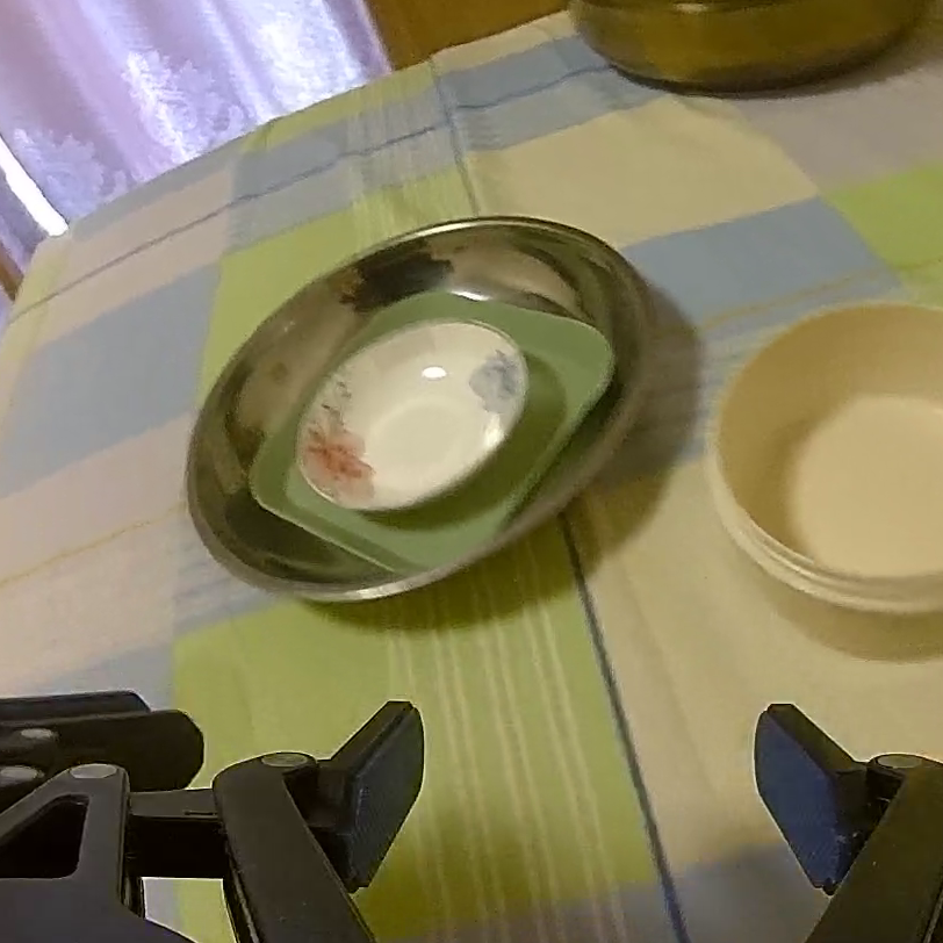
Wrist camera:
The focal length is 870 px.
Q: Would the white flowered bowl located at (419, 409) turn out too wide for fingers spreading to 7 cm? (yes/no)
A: Yes
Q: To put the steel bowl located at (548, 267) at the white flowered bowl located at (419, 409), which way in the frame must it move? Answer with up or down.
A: Down
